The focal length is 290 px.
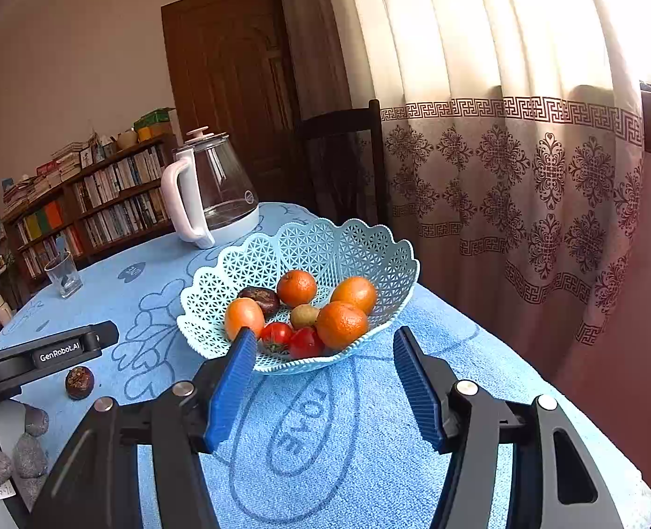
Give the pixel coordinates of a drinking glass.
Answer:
(64,274)

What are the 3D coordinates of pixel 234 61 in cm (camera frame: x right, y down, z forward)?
(-59.5, -132.7, 146.7)

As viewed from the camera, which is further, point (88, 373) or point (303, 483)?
point (88, 373)

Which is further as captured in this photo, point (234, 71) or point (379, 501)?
point (234, 71)

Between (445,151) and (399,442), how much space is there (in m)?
0.859

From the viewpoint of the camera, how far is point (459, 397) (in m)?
0.070

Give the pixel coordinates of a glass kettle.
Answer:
[209, 192]

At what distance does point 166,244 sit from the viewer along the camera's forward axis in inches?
20.93

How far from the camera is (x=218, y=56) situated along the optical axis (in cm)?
141.9

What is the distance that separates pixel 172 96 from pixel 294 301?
188.4 centimetres

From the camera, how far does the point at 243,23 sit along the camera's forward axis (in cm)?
136.3

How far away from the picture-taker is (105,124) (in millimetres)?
1294

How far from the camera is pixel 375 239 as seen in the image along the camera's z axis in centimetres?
29.9

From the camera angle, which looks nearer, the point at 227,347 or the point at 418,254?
the point at 227,347

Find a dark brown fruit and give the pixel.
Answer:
(79, 382)

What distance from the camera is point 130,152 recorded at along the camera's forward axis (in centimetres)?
134.0

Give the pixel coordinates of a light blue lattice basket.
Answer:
[326,246]

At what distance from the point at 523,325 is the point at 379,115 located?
0.862 metres

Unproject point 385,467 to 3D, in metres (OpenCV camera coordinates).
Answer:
(0.034, 0.114, 0.130)

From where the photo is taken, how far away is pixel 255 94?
5.283 ft

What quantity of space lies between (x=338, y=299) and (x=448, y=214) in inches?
30.80
